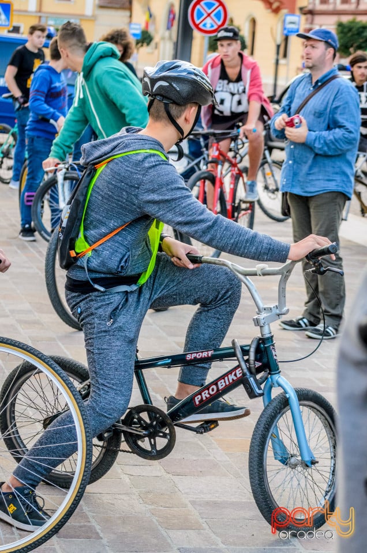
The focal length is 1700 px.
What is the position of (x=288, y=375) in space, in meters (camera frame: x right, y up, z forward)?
(0.66, -0.62, 10.66)

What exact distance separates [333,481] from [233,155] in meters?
11.4

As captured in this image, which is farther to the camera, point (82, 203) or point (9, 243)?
point (9, 243)

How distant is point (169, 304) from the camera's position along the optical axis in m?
7.04

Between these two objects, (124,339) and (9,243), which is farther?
(9,243)

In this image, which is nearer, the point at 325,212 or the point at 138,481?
the point at 138,481

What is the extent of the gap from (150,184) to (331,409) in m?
1.29

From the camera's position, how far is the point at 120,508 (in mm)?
6967

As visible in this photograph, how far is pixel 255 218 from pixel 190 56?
3051 mm

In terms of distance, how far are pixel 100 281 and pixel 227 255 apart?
36.6 ft

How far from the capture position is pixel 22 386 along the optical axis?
695 cm

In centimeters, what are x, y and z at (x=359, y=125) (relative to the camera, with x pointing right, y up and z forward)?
(124, 107, 1199)

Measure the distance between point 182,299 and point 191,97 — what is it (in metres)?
0.92

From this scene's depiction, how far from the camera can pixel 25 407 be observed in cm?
721

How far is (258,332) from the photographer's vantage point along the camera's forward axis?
1256 centimetres

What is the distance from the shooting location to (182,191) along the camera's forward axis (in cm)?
617

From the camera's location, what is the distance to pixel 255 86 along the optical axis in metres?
17.3

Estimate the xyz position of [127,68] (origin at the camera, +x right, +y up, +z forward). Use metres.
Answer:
(-0.45, 1.68, 13.68)

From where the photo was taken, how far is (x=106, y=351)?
21.0 feet

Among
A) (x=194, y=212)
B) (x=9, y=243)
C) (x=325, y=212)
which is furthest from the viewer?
(x=9, y=243)

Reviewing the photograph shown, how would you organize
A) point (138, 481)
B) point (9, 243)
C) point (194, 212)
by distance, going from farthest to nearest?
point (9, 243) > point (138, 481) > point (194, 212)

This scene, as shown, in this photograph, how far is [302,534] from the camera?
676cm

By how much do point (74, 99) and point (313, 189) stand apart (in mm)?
2161
